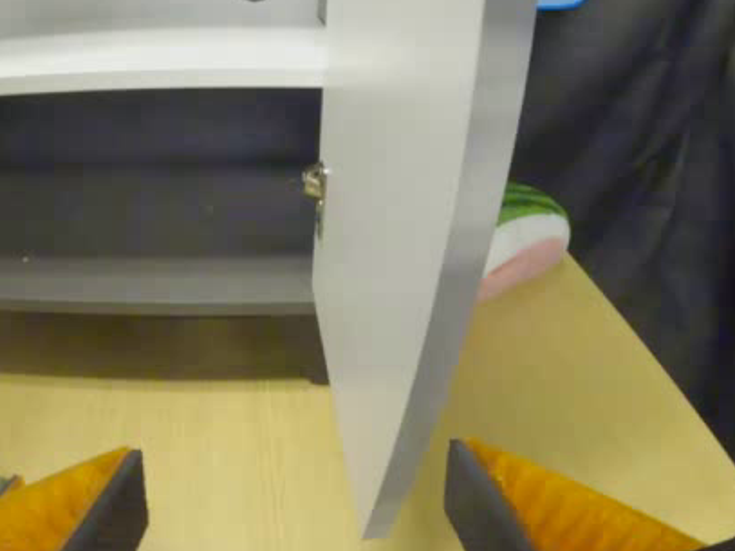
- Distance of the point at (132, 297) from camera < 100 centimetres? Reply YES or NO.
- YES
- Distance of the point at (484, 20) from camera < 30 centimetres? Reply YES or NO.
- YES
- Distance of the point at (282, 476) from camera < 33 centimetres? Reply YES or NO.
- NO
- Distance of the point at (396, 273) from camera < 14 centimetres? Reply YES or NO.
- NO
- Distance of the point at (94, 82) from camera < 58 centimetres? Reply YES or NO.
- YES
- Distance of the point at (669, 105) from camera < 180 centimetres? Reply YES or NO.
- YES
